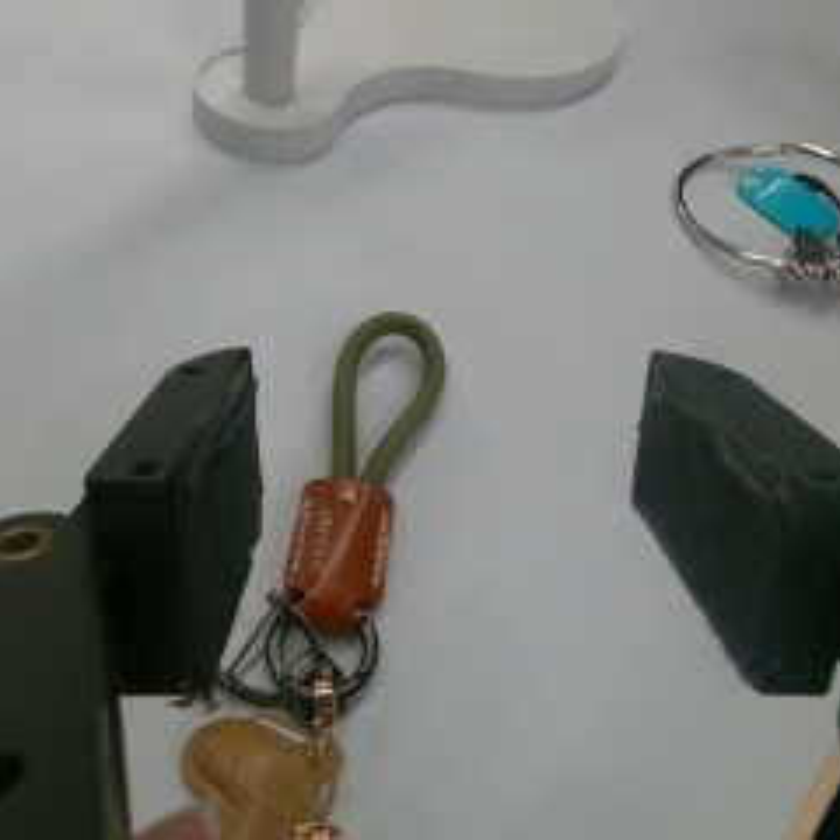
**Question:** Suppose a depth sensor read the teal tag at (792,204) as exactly as far away as the keychain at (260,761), and the reading for the keychain was accurate. Was the reading for the teal tag at (792,204) too low or too high?
Options: too low | too high
**Answer:** too low

**Question:** If a text caption were centered exactly between the small brown tag at (344,526) and the teal tag at (792,204), on which side of the caption would the teal tag at (792,204) be: right or left?
Options: right | left
**Answer:** right

**Question:** If a torch held at the camera lights two identical objects, which ends up lit more strongly, the teal tag at (792,204) or the keychain?
Options: the keychain | the teal tag
**Answer:** the keychain

**Question:** In a mirrored copy of this image, which would be further right, the small brown tag at (344,526) or the teal tag at (792,204)?
Options: the small brown tag | the teal tag
**Answer:** the small brown tag

